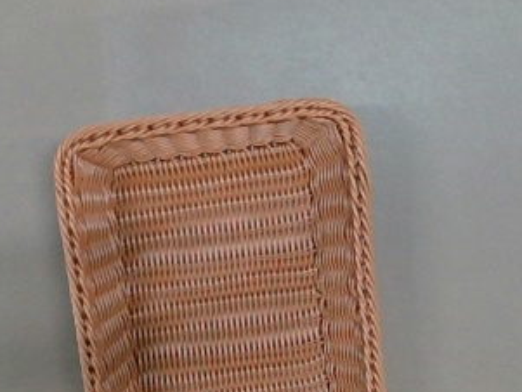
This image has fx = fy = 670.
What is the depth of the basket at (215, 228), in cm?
54.5
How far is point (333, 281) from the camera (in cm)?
57.1
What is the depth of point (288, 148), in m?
0.572
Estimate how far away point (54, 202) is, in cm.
58.5
